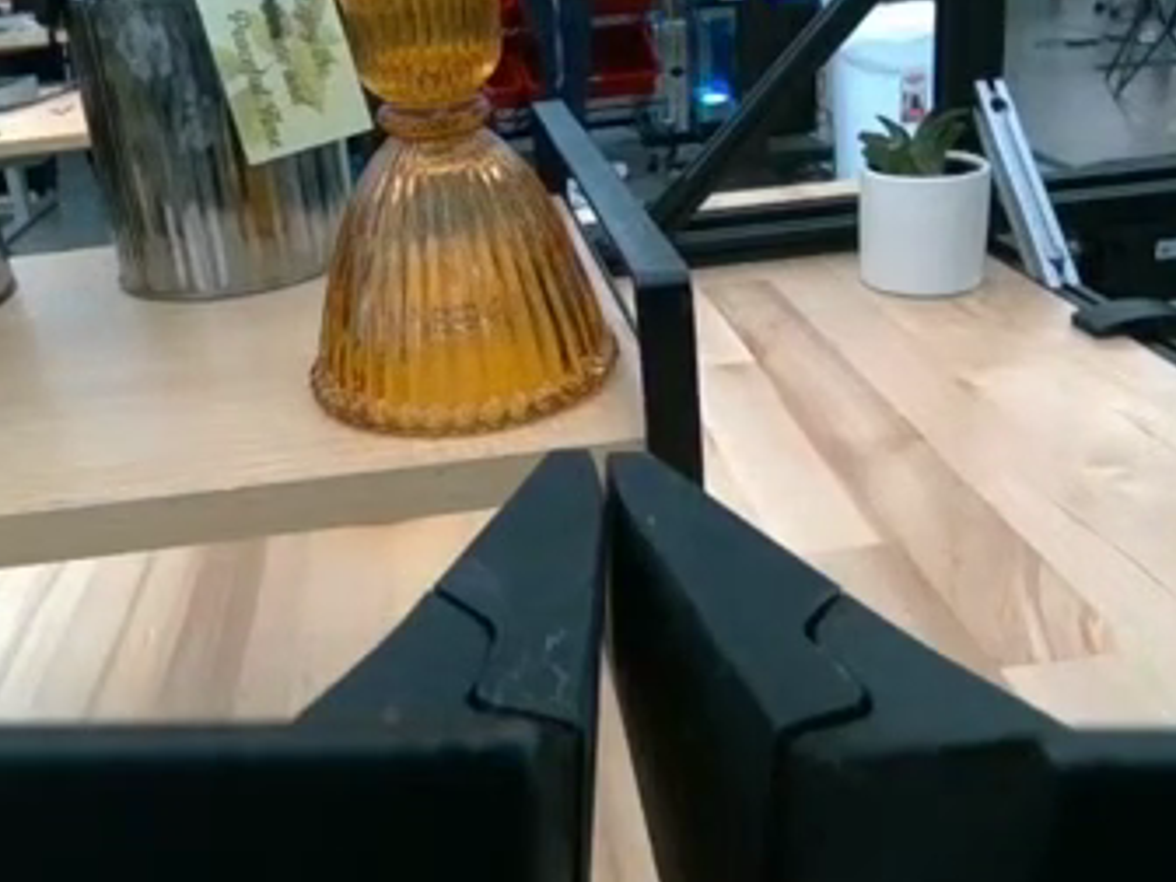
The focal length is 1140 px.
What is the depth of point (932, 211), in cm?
67.3
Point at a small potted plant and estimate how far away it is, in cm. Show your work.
Position in the image: (922, 197)
Endpoints: (924, 120), (924, 295)
Span in pixels = 295 - 120 = 175 px
True span ≈ 10.8 cm
Distance from the camera = focal length × true span / span in pixels = 1140 × 10.8 / 175 = 70.4 cm
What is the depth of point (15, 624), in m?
0.460
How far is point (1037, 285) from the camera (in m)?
0.691
